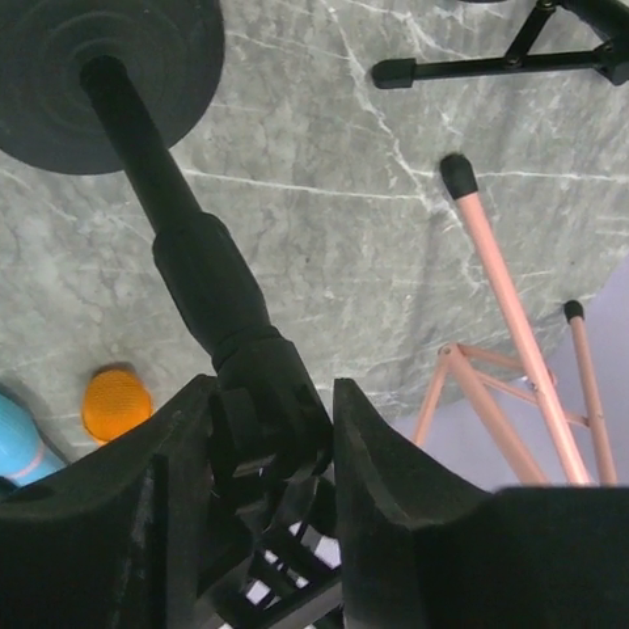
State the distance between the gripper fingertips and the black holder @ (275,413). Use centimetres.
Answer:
1.5 centimetres
